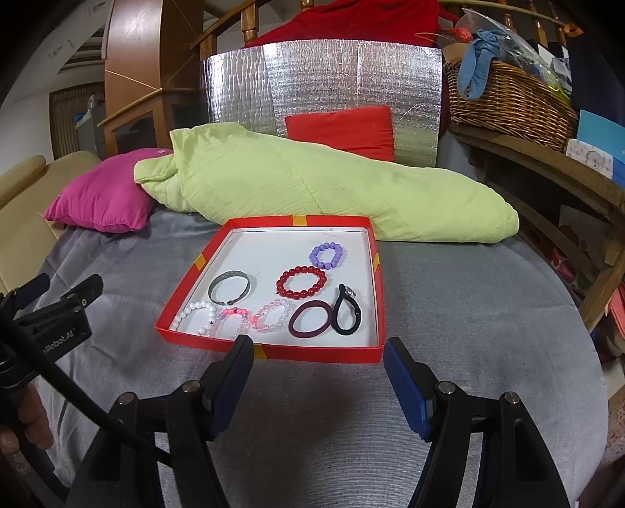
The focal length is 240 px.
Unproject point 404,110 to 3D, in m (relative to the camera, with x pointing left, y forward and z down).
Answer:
(-0.344, 0.733, -0.649)

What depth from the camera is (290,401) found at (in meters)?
0.201

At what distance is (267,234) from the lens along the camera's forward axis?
0.431m

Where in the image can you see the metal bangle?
(229, 288)

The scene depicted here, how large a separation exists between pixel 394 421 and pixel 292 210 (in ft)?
1.195

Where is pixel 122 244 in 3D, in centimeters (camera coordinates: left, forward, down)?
(51.9, 48.5, -8.3)

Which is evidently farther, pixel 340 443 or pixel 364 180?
pixel 364 180

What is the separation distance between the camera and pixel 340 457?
156mm

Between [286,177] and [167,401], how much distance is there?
39.9 cm

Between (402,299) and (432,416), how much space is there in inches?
9.69

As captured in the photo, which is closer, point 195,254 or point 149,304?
point 149,304

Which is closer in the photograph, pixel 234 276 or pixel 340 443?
pixel 340 443

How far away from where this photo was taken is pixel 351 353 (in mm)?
216

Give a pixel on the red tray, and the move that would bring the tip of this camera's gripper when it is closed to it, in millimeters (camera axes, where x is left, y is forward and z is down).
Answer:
(313, 354), offset (5, 93, 39)

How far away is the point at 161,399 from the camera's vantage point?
0.065 meters

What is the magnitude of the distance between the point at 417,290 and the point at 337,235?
17.2 centimetres

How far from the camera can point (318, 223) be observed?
42.5cm

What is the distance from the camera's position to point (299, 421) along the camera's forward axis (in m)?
0.184

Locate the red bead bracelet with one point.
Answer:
[301,282]

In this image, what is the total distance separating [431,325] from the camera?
0.860 ft
